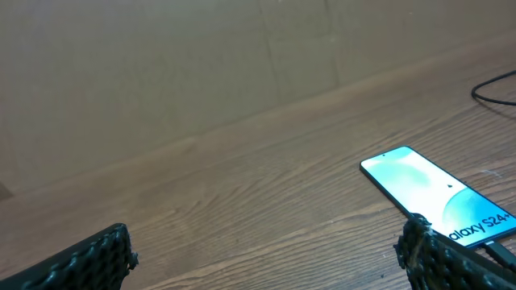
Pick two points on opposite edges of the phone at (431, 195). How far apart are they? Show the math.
Physical size ≈ 15.6 cm
Edge pixels: (372, 157), (495, 238)
Apparent size = √((495 - 372)² + (238 - 157)²) = 147 px
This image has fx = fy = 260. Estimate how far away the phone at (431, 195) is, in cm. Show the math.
Distance = focal length · physical size / apparent size = 260 · 15.6 / 147 = 27.6 cm
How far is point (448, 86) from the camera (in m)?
0.494
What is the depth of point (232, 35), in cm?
55.1
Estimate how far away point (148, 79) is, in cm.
55.5
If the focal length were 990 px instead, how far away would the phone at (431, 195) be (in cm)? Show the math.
Distance = focal length · physical size / apparent size = 990 · 15.6 / 147 = 105.1 cm
